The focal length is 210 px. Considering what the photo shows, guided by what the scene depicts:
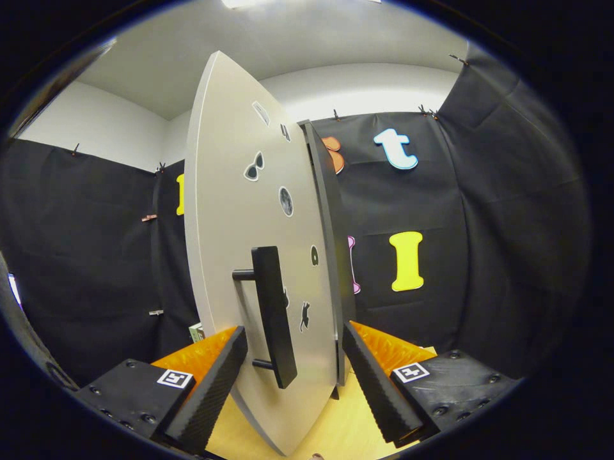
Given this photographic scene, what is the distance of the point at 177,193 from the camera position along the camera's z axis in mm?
1195

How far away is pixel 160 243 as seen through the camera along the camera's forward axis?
1.151 m

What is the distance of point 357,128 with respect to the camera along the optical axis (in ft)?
3.084

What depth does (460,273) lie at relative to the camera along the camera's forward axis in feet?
2.600

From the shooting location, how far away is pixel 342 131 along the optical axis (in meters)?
0.959

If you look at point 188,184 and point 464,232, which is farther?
point 464,232

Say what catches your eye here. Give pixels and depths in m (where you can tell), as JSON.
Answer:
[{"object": "small greenish-white box", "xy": [196, 332], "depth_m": 0.685}, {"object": "pale cabinet door", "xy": [242, 211]}, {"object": "light wooden tabletop", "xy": [340, 424]}]

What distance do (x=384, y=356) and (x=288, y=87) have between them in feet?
5.362

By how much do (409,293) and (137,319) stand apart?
5.081ft

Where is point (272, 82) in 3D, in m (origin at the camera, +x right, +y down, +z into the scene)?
(-0.230, -1.281, 1.184)

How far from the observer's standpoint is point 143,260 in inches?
41.05

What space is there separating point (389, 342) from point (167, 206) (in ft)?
4.964

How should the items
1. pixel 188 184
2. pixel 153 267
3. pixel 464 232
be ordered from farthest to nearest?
pixel 153 267 > pixel 464 232 > pixel 188 184

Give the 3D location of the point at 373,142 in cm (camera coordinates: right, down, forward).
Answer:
(33.5, -49.7, 91.6)

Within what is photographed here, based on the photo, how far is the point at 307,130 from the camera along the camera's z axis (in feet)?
1.570

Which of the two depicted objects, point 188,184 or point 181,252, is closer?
point 188,184

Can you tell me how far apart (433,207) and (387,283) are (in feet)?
1.504

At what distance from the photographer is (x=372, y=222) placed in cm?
90.6
